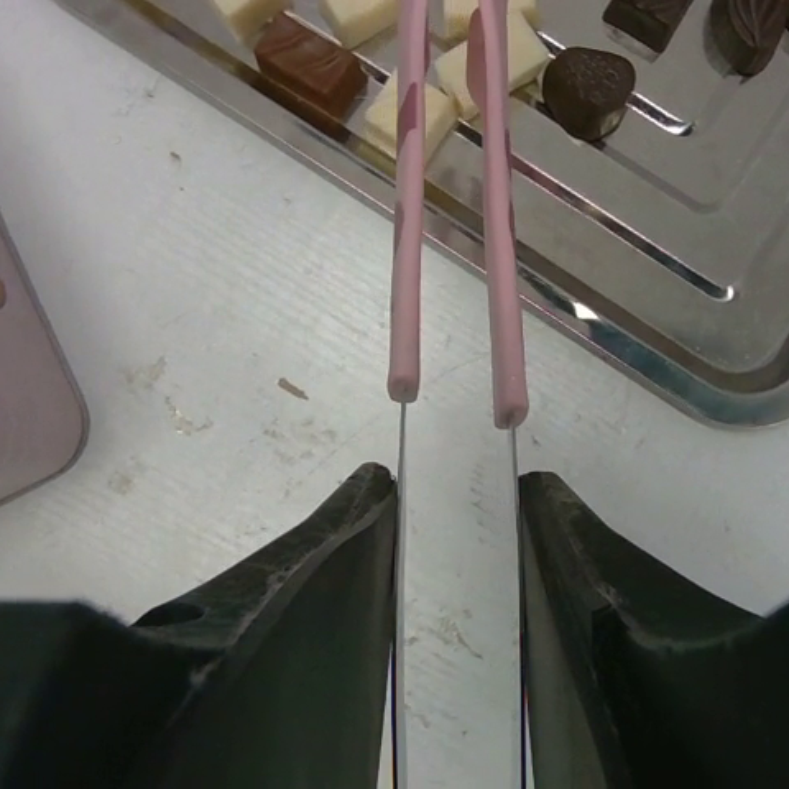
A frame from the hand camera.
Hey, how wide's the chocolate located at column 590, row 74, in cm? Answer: 3.1 cm
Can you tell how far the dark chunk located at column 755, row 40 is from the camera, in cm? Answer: 25.6 cm
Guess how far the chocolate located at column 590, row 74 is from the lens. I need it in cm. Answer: 25.1 cm
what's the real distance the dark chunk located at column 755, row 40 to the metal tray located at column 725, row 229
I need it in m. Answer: 0.068 m
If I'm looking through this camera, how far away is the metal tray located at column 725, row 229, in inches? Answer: 10.3 in
